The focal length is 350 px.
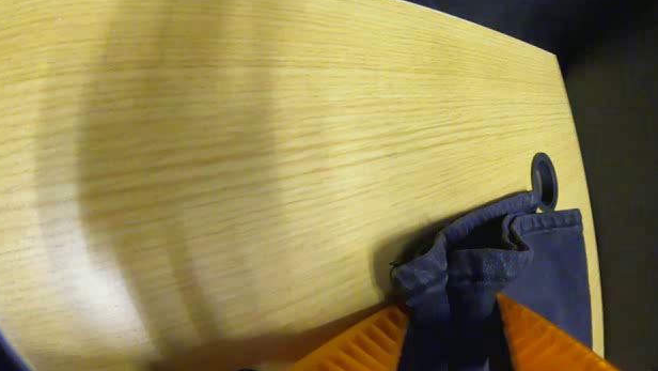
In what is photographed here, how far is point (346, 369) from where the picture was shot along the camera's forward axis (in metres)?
0.091

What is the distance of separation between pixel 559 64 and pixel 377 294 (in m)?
0.374

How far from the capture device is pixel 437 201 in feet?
0.549

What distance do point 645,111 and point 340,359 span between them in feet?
1.211

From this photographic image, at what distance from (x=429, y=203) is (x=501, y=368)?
9.8 centimetres

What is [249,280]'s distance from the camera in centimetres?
11.1

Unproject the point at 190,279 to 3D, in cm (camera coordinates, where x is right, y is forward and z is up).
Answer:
(-4.8, 10.3, -3.4)

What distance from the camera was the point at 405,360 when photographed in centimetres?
9.4

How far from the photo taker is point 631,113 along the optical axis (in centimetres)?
24.2

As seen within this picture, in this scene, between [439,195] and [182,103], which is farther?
[439,195]

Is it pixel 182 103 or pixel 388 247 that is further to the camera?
pixel 388 247

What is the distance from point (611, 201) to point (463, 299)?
0.308 meters

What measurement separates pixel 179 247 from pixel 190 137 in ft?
0.126

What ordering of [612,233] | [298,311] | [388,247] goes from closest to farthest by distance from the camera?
[298,311] → [388,247] → [612,233]

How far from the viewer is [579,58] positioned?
0.934ft

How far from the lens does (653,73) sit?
0.205m

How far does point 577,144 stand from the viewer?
31.5 centimetres

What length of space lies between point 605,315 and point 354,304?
42.3cm

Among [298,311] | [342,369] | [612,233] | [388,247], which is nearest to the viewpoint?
[342,369]

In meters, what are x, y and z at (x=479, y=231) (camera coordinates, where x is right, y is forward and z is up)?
(0.076, 0.163, -0.028)

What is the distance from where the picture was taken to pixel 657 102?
0.688 feet

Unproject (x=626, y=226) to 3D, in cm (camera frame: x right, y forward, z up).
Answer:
(32.8, 27.6, -6.2)
